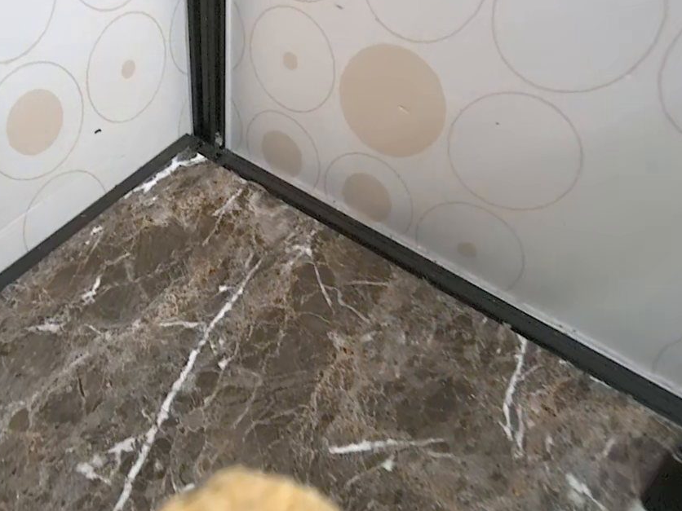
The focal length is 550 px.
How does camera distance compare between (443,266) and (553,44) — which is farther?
(443,266)

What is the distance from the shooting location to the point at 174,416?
39.4cm

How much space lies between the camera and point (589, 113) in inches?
17.68

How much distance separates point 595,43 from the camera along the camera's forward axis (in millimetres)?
418

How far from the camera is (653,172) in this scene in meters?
0.452

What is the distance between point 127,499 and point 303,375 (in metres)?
0.156

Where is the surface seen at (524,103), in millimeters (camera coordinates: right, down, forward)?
(136, -111, 466)

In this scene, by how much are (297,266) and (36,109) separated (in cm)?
26.7

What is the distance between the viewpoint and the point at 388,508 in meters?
0.387

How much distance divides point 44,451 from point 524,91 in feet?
1.444

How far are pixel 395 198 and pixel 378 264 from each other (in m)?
0.093

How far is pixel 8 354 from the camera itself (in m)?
0.398

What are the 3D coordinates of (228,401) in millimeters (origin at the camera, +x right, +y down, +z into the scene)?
(-88, 104, 411)

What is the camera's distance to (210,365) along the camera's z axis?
0.427m

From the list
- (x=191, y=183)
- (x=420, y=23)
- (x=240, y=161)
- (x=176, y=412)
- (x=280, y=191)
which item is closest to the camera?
(x=176, y=412)

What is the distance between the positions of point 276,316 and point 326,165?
0.664 ft

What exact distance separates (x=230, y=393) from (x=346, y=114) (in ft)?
0.932

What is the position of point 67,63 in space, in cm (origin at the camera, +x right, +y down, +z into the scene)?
(-24.0, -15.9, 44.0)

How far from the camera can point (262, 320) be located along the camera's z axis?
461 mm

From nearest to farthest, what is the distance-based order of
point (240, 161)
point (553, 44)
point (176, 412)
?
point (176, 412), point (553, 44), point (240, 161)

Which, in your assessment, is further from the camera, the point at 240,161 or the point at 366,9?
the point at 240,161

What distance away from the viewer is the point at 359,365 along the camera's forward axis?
45.1 cm

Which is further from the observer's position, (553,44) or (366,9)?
(366,9)
